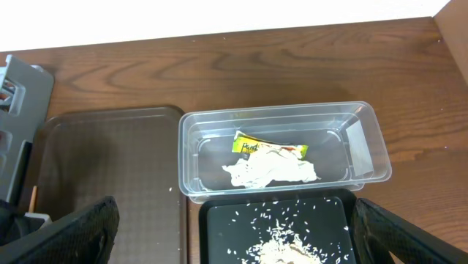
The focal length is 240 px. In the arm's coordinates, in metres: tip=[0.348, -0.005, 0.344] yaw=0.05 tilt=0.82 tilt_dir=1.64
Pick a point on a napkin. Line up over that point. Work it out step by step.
Napkin: pixel (270, 171)
Going straight down, the gripper lands at: (236, 227)
Gap right in the picture ≈ 0.062 m
Gap up in the picture ≈ 0.095 m
Picture right, in the arm's axes = (cos(yaw), sin(yaw)) = (cos(0.05), sin(0.05)) = (0.999, 0.050)
Picture up, in the arm's axes = (-sin(yaw), cos(yaw)) = (-0.050, 0.999)
Move = gap right × picture right + gap up × picture up = 0.062 × (0.999, 0.050) + 0.095 × (-0.050, 0.999) = (0.057, 0.098) m
Goal = tip + move = (0.348, -0.005) + (0.057, 0.098) = (0.405, 0.093) m
Distance to move = √(0.057² + 0.098²) = 0.113 m
Lined up already (within 0.02 m)? 0.113 ≥ 0.02, so no
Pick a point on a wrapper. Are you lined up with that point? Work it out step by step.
Wrapper: pixel (267, 147)
Going straight down, the gripper lands at: (236, 227)
Gap right in the picture ≈ 0.057 m
Gap up in the picture ≈ 0.139 m
Picture right, in the arm's axes = (cos(yaw), sin(yaw)) = (cos(0.05), sin(0.05)) = (0.999, 0.050)
Picture up, in the arm's axes = (-sin(yaw), cos(yaw)) = (-0.050, 0.999)
Move = gap right × picture right + gap up × picture up = 0.057 × (0.999, 0.050) + 0.139 × (-0.050, 0.999) = (0.050, 0.142) m
Goal = tip + move = (0.348, -0.005) + (0.050, 0.142) = (0.398, 0.137) m
Distance to move = √(0.050² + 0.142²) = 0.151 m
Lined up (within 0.02 m)? 0.151 ≥ 0.02, so no
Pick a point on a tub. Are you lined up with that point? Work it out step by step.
Tub: pixel (365, 120)
Going straight down, the gripper lands at: (236, 227)
Gap right in the picture ≈ 0.218 m
Gap up in the picture ≈ 0.166 m
Picture right, in the arm's axes = (cos(yaw), sin(yaw)) = (cos(0.05), sin(0.05)) = (0.999, 0.050)
Picture up, in the arm's axes = (-sin(yaw), cos(yaw)) = (-0.050, 0.999)
Move = gap right × picture right + gap up × picture up = 0.218 × (0.999, 0.050) + 0.166 × (-0.050, 0.999) = (0.209, 0.177) m
Goal = tip + move = (0.348, -0.005) + (0.209, 0.177) = (0.557, 0.172) m
Distance to move = √(0.209² + 0.177²) = 0.274 m
Lined up (within 0.02 m)? 0.274 ≥ 0.02, so no
